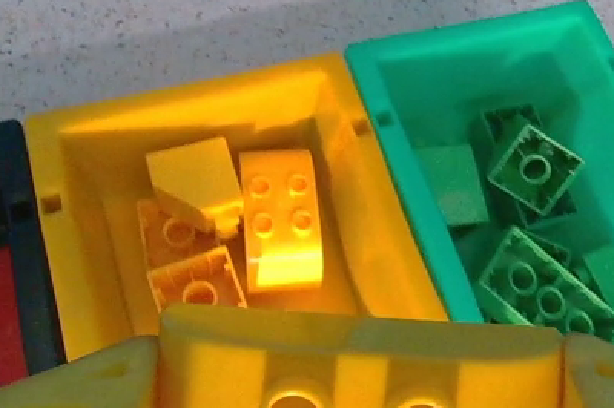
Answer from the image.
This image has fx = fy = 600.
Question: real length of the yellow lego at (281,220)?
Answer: 2.3 in

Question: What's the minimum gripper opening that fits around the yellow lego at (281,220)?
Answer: 1.2 in

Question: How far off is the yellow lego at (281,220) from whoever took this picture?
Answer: 9.7 in

